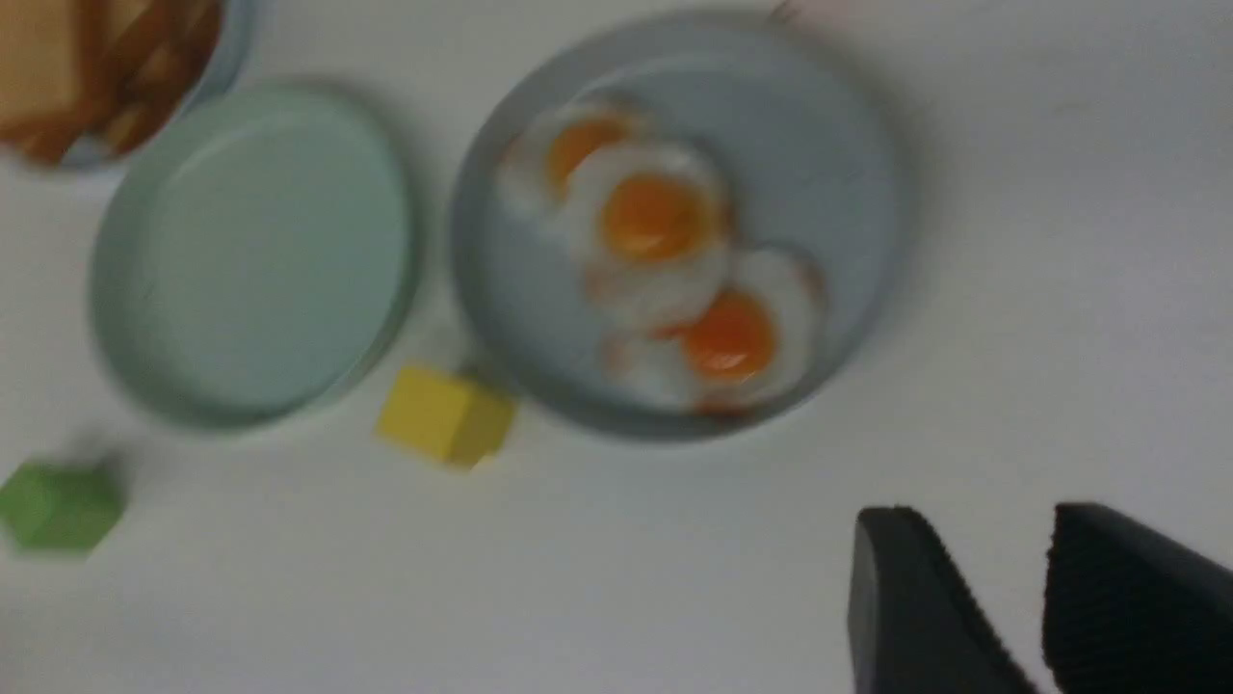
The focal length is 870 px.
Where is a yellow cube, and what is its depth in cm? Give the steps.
Location: (447, 417)
Endpoints: (390, 394), (503, 441)
Size in the image = √((503 − 390)² + (441 − 394)²) = 122 px
Physical size ≈ 4.9 cm
Depth = focal length × physical size / size in the image = 870 × 4.9 / 122 = 34.9 cm
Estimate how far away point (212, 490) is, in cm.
41.4
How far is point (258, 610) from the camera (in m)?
0.391
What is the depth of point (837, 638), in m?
0.299
